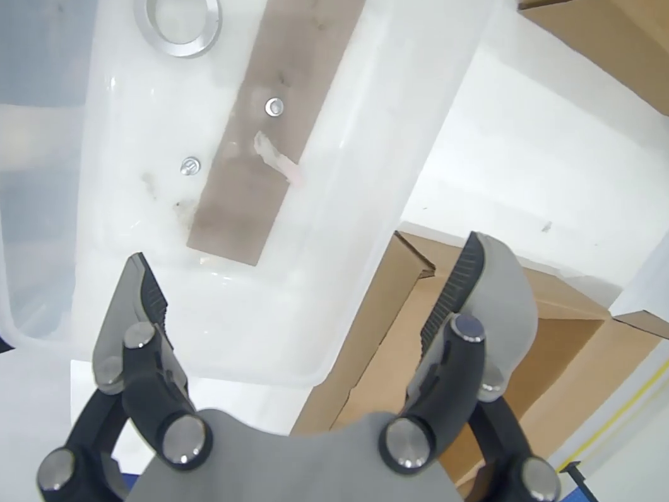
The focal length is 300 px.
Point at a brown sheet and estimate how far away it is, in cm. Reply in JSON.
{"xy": [308, 31], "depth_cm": 19.6}
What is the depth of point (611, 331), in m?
0.302
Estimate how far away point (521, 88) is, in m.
0.230
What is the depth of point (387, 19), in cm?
19.9
